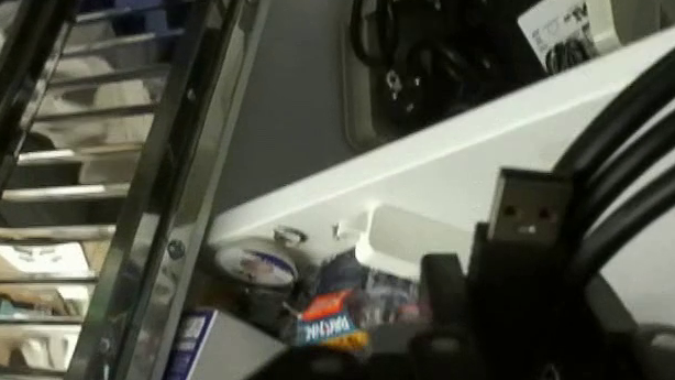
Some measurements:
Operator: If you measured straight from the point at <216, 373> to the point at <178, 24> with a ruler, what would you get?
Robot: 23.2 cm.
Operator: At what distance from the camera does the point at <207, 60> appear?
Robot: 49.9 cm.
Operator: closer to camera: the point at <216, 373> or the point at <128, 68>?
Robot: The point at <216, 373>.
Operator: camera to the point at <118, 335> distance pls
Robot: 40.7 cm.
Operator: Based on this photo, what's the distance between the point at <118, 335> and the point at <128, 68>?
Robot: 19.8 cm.
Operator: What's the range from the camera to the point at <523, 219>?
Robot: 14.6 cm.
